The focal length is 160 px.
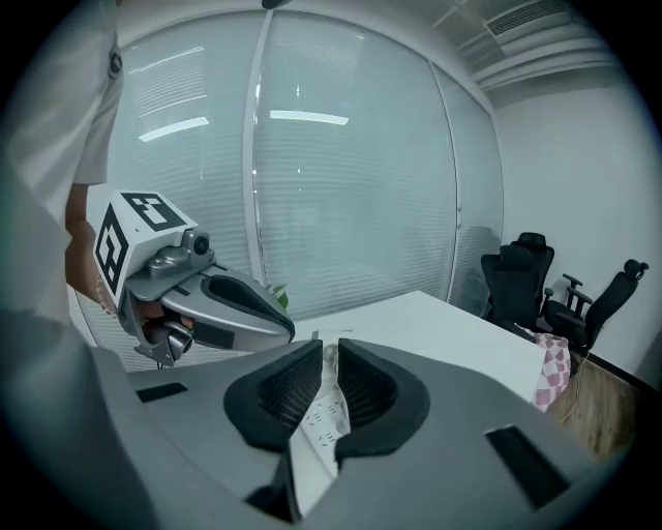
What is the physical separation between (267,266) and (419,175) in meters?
0.81

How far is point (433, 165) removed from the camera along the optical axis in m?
0.68

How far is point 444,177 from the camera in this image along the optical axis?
2.348 ft

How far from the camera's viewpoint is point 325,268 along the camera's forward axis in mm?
609

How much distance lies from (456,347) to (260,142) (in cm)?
90.1

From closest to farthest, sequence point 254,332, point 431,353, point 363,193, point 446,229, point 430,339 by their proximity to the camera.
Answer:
1. point 254,332
2. point 431,353
3. point 430,339
4. point 363,193
5. point 446,229

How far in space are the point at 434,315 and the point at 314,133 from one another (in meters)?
0.82

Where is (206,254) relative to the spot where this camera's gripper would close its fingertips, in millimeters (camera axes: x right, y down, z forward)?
(-122, -61, 29)

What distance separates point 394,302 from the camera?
0.65 meters

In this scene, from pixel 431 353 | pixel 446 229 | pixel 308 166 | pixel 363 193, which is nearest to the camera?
pixel 431 353

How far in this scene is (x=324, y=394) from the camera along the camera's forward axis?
0.863 ft

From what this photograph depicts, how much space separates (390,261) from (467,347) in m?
0.46

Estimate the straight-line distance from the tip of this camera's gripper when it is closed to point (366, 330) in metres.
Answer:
0.43

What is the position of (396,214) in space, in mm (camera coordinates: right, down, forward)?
(296, -215, 660)

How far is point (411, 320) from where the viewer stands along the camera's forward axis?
1.663ft

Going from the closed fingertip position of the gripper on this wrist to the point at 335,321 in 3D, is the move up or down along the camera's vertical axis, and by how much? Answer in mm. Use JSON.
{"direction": "down", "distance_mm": 161}

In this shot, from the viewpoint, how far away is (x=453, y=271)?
2.914 feet

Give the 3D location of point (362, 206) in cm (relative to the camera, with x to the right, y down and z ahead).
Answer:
(12.6, -22.5, 60.1)

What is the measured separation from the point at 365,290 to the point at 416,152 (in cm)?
72.9

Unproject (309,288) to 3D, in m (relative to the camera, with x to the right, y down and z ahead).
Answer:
(-0.085, 0.103, 0.608)

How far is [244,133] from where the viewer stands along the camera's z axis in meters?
0.40

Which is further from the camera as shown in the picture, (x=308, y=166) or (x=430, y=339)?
(x=308, y=166)

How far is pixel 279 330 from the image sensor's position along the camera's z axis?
119 mm

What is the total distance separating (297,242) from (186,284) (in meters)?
0.46

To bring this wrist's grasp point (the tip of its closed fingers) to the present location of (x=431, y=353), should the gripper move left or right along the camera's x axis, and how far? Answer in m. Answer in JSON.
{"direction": "right", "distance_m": 0.283}

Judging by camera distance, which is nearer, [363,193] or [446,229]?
[363,193]

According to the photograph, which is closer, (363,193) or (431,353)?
(431,353)
